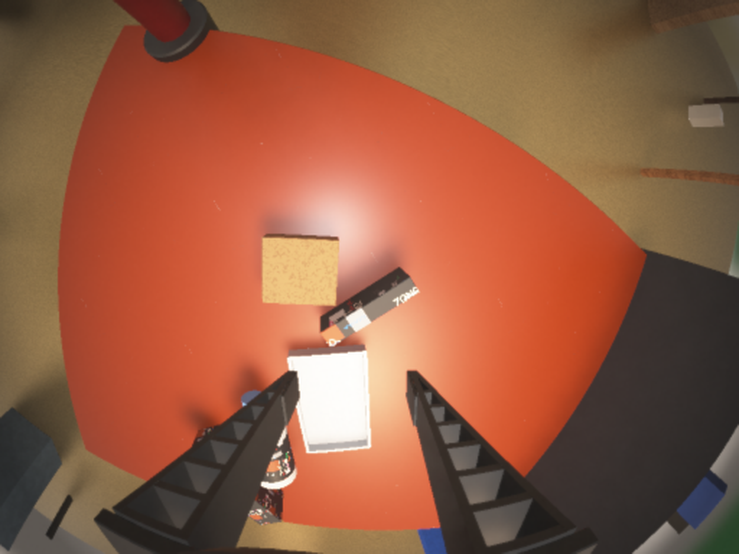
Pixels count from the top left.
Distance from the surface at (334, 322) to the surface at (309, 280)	51 mm
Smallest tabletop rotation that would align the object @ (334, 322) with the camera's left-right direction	31 deg
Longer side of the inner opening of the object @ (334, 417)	166 mm
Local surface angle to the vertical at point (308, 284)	90 deg
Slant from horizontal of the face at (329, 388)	0 deg
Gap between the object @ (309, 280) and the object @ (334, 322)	12 mm
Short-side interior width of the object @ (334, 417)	89 mm
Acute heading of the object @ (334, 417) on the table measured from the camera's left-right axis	88 deg
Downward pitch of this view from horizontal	73 deg
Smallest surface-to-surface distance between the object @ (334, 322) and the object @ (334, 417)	25 mm
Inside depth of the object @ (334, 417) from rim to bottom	15 mm
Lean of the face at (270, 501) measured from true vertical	1 deg
